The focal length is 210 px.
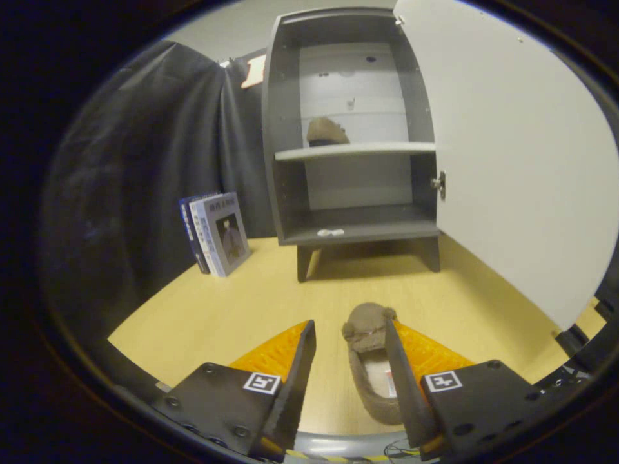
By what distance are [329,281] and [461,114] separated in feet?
1.521

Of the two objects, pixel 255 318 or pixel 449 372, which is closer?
pixel 449 372

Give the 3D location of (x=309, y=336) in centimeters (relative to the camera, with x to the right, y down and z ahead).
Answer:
(-0.3, 7.7, 12.2)

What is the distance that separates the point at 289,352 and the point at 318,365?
0.622 ft

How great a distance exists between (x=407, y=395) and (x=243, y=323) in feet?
1.168

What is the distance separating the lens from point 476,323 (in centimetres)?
22.9

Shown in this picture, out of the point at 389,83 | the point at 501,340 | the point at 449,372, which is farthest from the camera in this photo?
the point at 389,83

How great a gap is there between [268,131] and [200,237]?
36.7 centimetres

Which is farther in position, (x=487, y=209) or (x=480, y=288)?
(x=480, y=288)

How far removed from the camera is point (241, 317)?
0.367 metres

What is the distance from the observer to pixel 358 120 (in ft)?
1.854

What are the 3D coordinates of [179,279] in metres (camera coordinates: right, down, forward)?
(-0.431, 0.163, 0.574)

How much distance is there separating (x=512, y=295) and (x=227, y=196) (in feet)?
2.517

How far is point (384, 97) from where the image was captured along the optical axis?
517mm

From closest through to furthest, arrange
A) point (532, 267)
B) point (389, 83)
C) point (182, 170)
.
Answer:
point (532, 267), point (389, 83), point (182, 170)

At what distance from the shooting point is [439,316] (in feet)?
0.914

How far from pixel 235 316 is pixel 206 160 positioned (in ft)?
2.671

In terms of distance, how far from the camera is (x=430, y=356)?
0.247 ft

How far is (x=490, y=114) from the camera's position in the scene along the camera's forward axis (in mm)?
148

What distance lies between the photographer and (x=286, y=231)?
0.446 meters

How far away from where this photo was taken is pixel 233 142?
85.3cm

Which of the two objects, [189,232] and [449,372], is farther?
[189,232]

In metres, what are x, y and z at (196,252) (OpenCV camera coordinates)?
(-0.344, 0.066, 0.572)
